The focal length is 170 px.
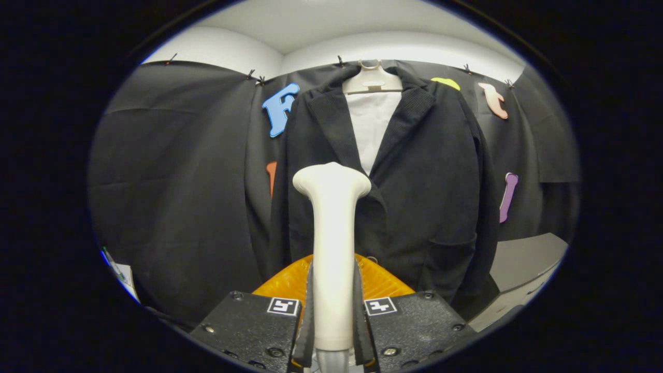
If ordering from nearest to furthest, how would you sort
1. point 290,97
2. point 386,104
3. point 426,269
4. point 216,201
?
point 426,269 < point 386,104 < point 216,201 < point 290,97

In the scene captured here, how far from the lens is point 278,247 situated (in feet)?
1.132

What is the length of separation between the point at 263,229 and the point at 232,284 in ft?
1.420

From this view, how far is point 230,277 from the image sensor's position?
2.036ft

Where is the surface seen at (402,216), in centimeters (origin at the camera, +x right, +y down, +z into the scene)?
(10.3, 4.9, 24.2)

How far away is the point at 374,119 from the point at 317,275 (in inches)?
11.37

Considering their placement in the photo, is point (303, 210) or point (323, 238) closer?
point (323, 238)

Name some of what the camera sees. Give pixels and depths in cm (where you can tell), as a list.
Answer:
- white garment steamer (332,228): 12.2 cm
- white hanger (372,80)
- dark jacket (414,181): 24.4 cm

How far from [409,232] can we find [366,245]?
7.3cm

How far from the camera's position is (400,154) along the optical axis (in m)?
0.256

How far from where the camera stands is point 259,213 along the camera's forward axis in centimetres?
80.9

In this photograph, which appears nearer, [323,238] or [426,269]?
[323,238]

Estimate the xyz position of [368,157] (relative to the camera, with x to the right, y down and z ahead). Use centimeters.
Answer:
(5.5, -6.1, 28.1)

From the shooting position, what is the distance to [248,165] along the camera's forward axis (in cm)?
83.4

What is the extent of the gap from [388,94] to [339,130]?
0.140 metres

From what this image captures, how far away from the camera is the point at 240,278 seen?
2.199 ft

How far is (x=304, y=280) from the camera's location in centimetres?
9.5

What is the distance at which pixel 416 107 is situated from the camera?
0.775ft
